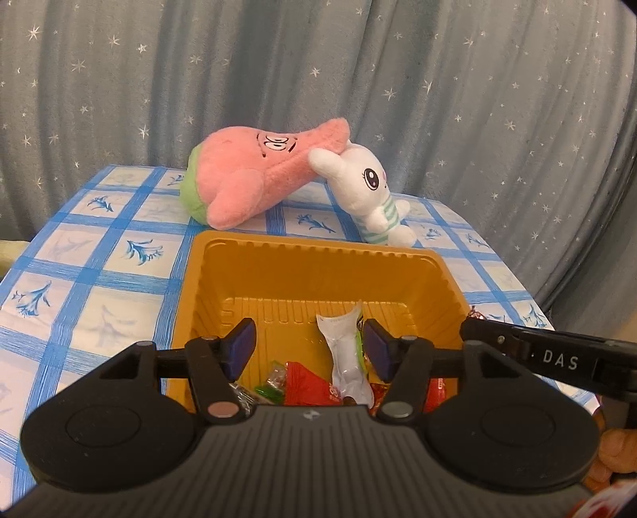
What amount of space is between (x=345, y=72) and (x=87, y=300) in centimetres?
53.0

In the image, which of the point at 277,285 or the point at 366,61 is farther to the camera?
the point at 366,61

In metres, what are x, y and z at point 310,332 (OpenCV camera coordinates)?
(0.000, 0.080, 0.288)

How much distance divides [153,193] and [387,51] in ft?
1.723

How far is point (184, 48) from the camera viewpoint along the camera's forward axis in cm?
42.5

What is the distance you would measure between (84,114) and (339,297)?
2.076 feet

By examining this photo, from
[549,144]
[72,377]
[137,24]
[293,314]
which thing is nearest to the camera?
[72,377]

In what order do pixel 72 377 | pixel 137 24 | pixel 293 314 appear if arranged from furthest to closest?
pixel 137 24
pixel 293 314
pixel 72 377

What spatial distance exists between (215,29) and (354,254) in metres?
0.489

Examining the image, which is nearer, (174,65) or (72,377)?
(72,377)

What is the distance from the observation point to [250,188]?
0.335 meters

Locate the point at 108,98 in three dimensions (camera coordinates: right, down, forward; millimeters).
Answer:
(-412, -314, 440)

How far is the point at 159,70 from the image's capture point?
0.438m

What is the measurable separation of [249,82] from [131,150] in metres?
0.288

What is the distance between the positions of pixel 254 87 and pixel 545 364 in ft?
2.132

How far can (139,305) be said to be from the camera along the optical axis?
265mm

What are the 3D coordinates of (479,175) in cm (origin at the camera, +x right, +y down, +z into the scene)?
(46.1, -20.9, 70.0)

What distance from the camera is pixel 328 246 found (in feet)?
0.963

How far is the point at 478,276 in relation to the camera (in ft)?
1.452

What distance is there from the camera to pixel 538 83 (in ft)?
1.667

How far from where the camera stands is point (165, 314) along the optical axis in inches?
10.50

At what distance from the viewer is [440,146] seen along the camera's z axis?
65.4 centimetres

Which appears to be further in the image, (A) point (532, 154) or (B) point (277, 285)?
(A) point (532, 154)
